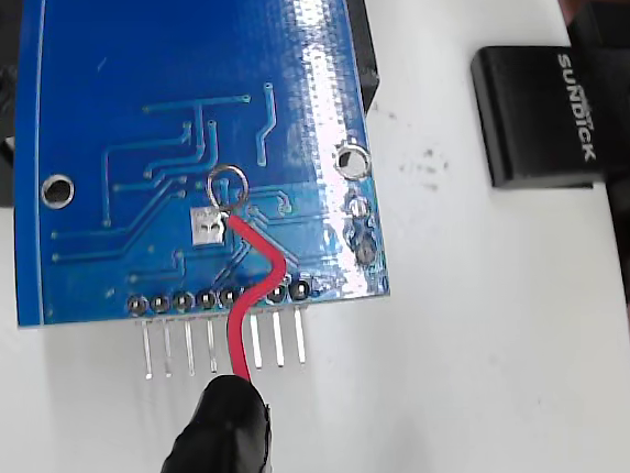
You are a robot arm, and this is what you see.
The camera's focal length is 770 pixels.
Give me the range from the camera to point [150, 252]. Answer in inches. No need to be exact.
roughly 7 inches
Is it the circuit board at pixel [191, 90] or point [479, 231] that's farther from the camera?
point [479, 231]
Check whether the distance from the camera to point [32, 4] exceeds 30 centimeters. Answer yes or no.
no
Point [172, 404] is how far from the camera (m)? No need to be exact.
roughly 0.23 meters
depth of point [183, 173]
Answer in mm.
roughly 170 millimeters
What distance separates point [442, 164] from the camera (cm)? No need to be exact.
roughly 26 centimeters
